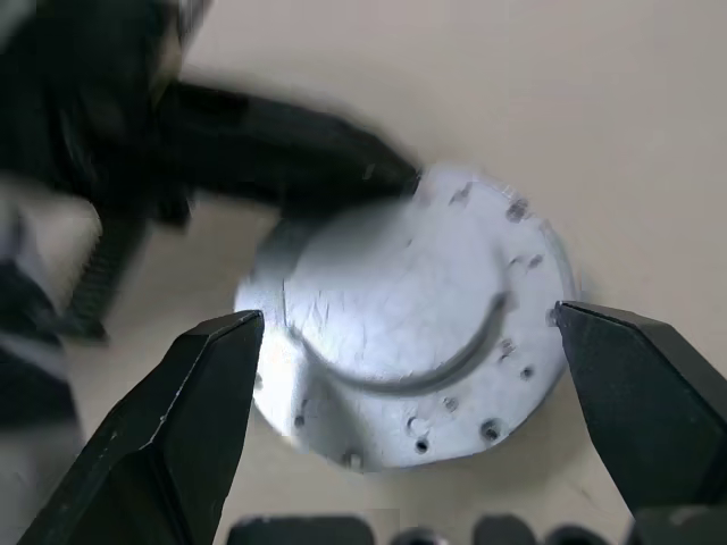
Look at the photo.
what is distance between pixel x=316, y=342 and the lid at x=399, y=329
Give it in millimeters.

23 millimeters

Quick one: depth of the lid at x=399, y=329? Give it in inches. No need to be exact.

5 inches

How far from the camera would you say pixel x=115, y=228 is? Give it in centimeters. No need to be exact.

12 centimeters

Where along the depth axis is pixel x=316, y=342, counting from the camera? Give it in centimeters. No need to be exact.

12 centimeters

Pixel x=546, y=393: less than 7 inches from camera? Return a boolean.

true

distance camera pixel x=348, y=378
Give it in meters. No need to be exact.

0.12 meters

